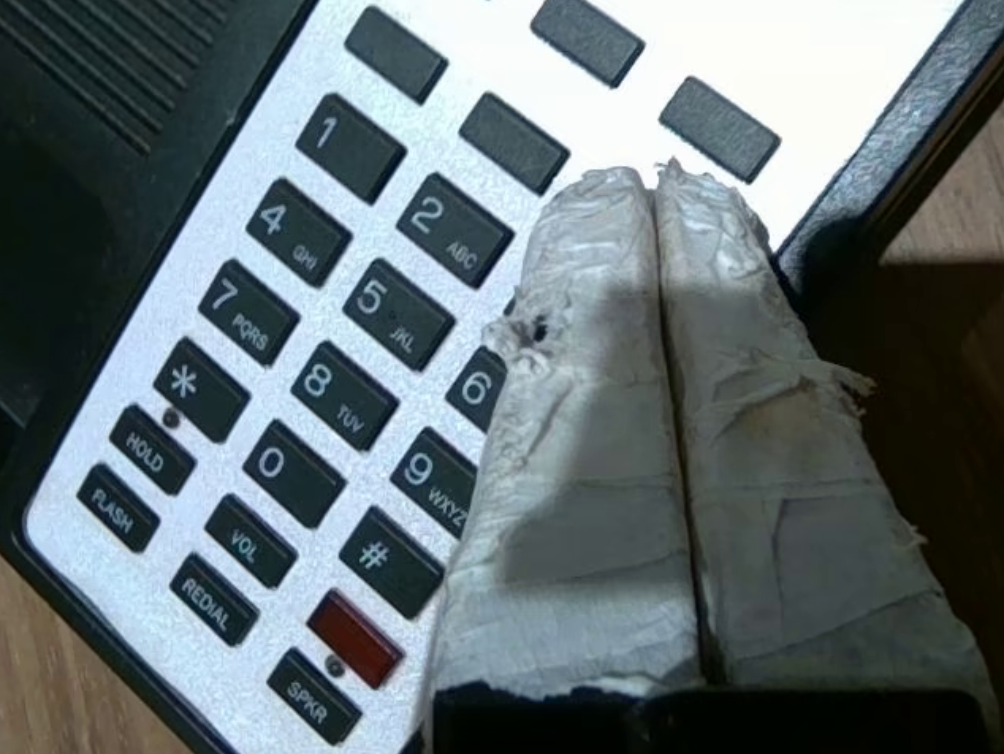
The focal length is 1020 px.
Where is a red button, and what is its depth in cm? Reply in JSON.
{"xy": [369, 653], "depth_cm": 15.4}
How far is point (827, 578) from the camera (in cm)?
7.2
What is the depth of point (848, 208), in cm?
13.2
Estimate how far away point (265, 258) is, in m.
0.157
